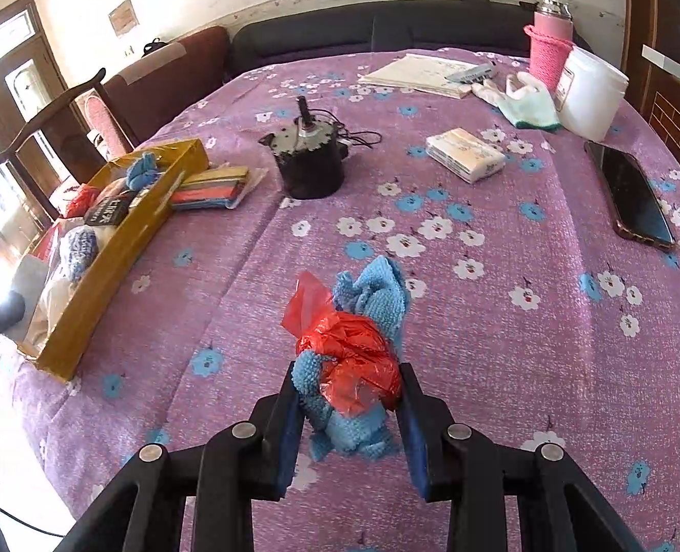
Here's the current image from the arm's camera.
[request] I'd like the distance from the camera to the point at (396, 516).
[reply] 11.8 cm
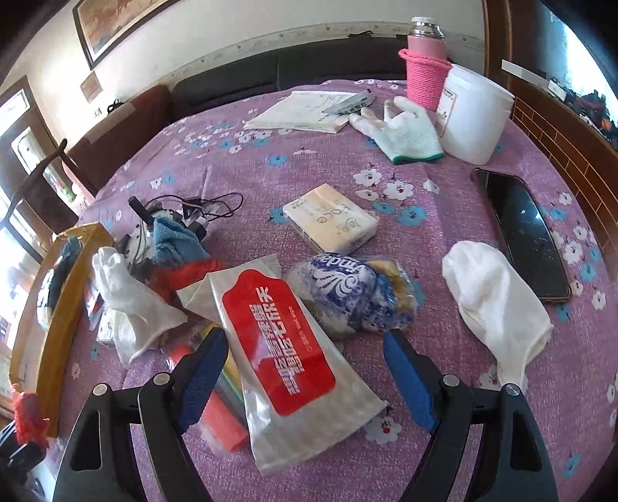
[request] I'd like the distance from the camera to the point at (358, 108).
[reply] 30.9 cm
